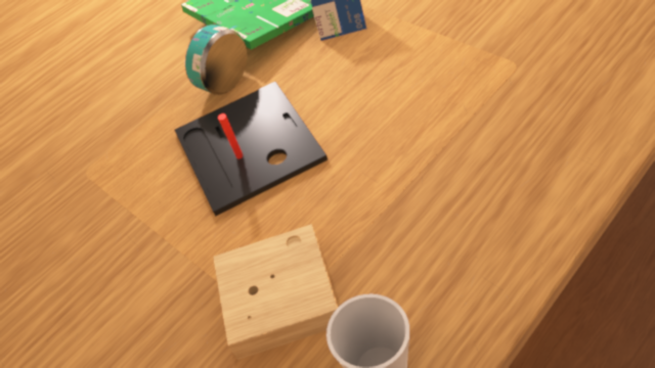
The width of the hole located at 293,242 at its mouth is 0.6 in.
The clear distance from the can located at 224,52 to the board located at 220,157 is 0.8 in.
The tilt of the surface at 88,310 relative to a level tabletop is 0 degrees.
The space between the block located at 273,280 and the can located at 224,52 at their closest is 10.0 in.
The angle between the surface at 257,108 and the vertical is 90 degrees.
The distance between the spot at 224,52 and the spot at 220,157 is 5.6 in.
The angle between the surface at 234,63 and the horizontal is 90 degrees.
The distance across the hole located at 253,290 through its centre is 0.4 in.
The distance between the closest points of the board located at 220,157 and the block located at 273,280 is 3.0 in.
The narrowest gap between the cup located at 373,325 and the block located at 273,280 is 1.2 in.
